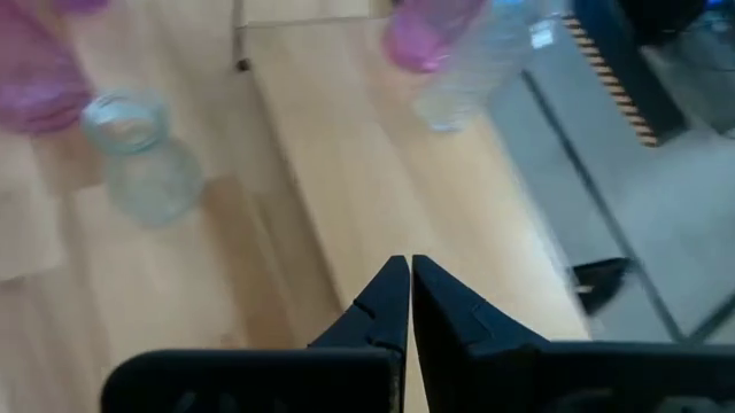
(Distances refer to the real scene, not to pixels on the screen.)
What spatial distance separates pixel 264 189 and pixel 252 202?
1.5cm

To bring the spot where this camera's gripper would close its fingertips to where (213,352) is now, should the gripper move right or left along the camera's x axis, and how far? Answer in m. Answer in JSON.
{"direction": "left", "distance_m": 0.026}

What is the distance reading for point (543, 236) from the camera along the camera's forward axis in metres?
0.341

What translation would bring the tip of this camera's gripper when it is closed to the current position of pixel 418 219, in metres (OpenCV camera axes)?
(0.024, -0.009, 0.194)

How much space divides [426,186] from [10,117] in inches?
11.85

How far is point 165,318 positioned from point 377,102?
23.6 cm

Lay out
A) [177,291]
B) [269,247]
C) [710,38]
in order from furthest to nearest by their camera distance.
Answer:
1. [710,38]
2. [269,247]
3. [177,291]

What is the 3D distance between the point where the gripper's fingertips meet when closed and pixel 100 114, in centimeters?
18.0

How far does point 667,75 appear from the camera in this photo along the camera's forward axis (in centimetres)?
223.5

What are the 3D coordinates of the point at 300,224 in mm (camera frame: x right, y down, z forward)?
(-64, 14, 315)

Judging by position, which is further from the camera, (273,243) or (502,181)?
(502,181)

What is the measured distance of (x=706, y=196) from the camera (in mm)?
2001

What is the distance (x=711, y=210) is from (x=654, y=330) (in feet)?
2.950

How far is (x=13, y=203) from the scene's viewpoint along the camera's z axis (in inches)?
9.87

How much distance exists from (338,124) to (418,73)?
0.103m

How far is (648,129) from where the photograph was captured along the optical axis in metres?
1.986

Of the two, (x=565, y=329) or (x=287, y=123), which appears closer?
(x=287, y=123)

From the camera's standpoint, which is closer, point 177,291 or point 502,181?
point 177,291

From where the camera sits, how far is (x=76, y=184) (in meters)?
0.267

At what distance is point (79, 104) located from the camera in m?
0.274

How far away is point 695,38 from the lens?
2335 mm

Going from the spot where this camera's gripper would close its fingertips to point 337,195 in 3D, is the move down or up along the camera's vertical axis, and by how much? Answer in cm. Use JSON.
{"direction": "up", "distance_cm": 2.8}

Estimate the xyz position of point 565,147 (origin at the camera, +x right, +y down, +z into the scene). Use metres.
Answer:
(0.883, -0.281, 1.734)

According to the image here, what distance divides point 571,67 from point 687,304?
127.2 cm

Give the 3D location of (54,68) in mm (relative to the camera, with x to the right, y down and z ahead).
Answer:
(-219, -95, 251)

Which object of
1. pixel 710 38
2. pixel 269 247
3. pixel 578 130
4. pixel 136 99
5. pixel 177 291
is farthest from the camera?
pixel 710 38

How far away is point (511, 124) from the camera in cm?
165.5
